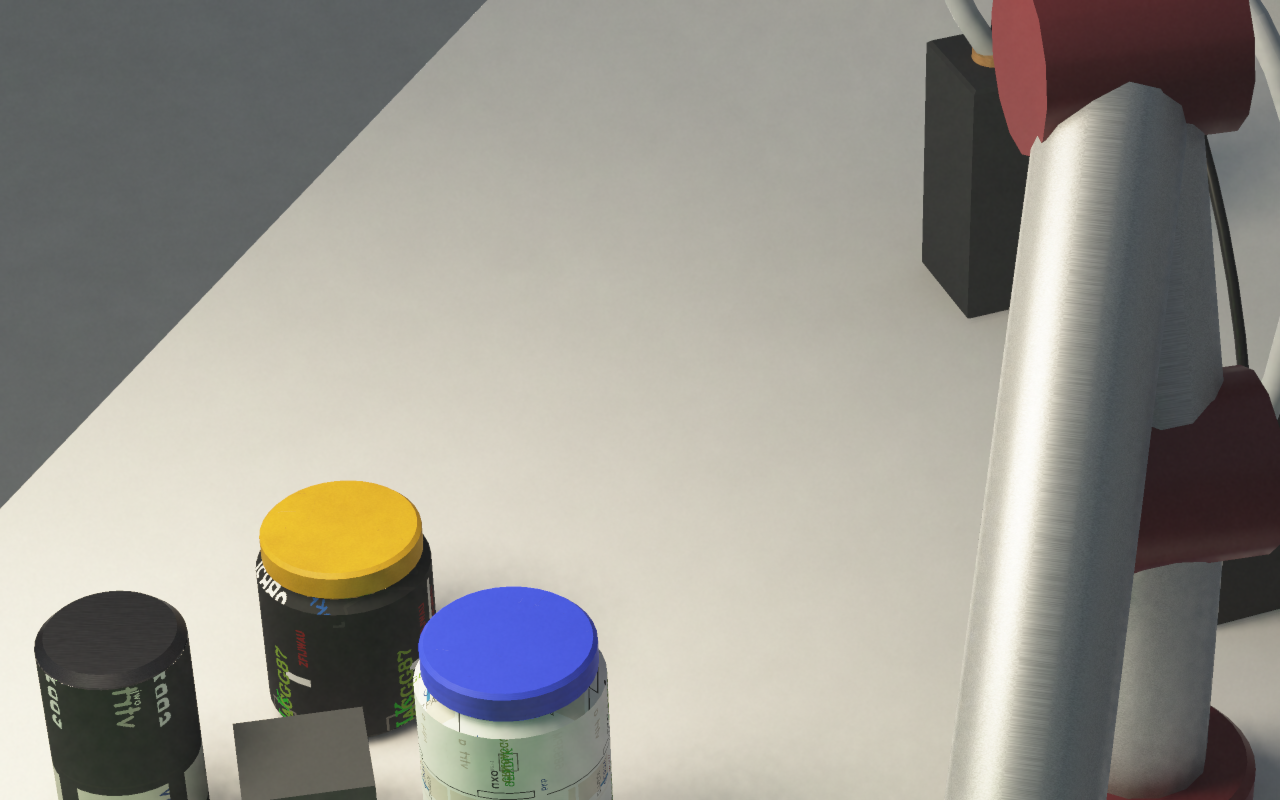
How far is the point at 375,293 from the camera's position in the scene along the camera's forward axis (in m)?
1.95

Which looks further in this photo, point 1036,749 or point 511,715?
point 511,715

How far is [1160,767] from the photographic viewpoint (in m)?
1.53

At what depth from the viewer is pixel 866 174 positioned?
2041mm

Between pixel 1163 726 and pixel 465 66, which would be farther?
pixel 465 66

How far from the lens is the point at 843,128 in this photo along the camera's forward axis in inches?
82.05

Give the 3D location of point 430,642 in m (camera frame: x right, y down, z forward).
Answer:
(-0.088, 0.102, 1.474)

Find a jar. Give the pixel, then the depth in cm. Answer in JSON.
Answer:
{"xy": [344, 601], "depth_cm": 159.2}

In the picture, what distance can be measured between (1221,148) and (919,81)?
191 mm

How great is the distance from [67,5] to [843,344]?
2256 millimetres

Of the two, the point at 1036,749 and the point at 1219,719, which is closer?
the point at 1036,749

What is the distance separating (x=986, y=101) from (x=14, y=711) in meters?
0.59

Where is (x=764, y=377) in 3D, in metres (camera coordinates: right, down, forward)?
(0.066, -0.012, 1.874)

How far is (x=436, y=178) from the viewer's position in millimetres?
2050

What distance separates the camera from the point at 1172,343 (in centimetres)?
143.5

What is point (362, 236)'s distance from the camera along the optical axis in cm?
200.1

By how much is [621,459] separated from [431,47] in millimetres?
2115

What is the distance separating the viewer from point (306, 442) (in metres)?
1.84
